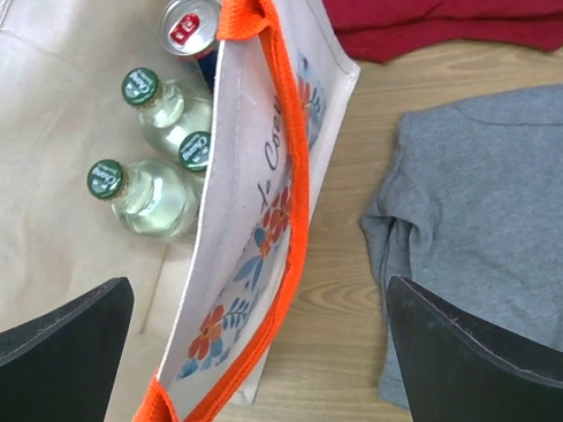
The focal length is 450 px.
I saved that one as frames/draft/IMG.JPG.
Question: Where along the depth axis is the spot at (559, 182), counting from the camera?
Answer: That's 361 millimeters.

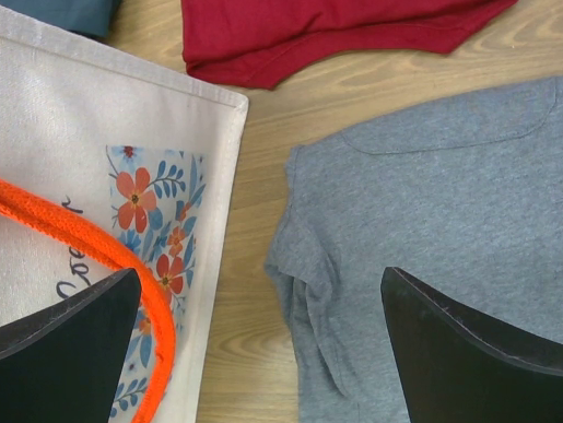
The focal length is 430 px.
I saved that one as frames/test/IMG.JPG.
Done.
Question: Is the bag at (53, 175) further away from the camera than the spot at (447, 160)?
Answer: no

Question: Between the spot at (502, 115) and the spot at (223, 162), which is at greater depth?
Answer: The spot at (223, 162) is farther.

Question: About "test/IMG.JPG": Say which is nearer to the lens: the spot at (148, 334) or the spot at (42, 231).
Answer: Pretty sure it's the spot at (42, 231).

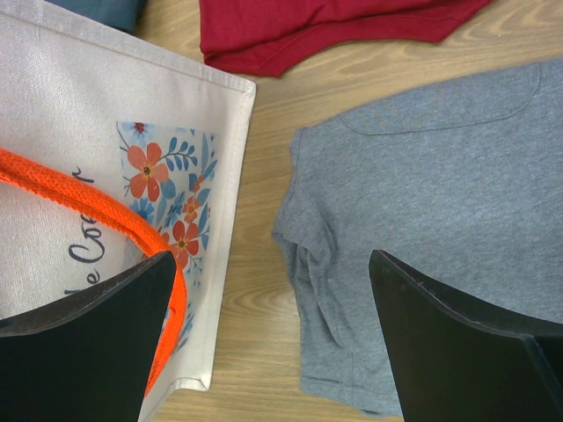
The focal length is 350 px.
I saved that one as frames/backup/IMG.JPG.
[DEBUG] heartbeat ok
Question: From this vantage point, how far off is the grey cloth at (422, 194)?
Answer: The grey cloth at (422, 194) sits about 274 millimeters away.

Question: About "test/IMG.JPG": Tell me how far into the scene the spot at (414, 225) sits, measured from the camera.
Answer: Estimated at 312 millimeters.

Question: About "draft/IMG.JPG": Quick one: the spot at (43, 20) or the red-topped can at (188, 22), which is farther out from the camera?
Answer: That's the red-topped can at (188, 22).

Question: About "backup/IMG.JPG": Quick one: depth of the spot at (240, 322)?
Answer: It's roughly 372 millimeters from the lens.

